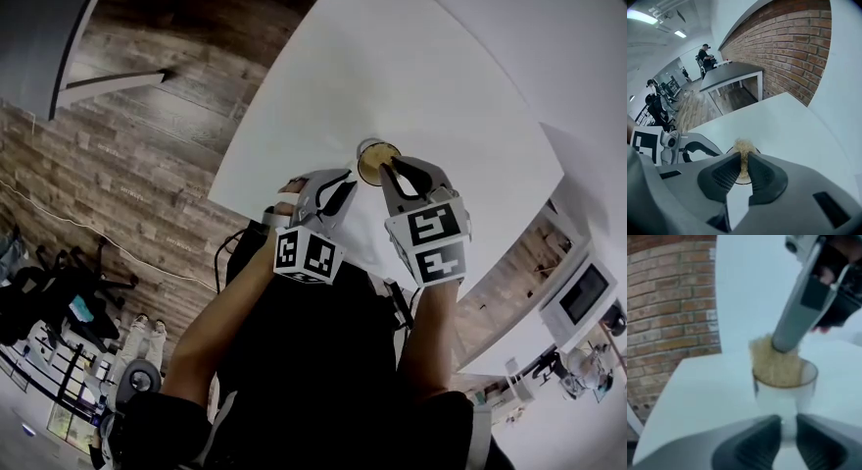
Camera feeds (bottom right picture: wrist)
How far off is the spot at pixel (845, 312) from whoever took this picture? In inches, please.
Around 4 inches

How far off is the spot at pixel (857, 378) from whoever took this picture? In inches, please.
Around 8 inches

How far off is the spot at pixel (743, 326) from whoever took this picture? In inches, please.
Around 18 inches

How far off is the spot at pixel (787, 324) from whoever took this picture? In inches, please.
Around 4 inches

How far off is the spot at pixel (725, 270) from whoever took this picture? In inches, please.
Around 15 inches

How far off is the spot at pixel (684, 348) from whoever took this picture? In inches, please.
Around 25 inches

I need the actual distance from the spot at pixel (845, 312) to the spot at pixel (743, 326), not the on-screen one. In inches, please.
Around 15 inches

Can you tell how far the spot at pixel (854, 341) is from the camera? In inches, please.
Around 32 inches

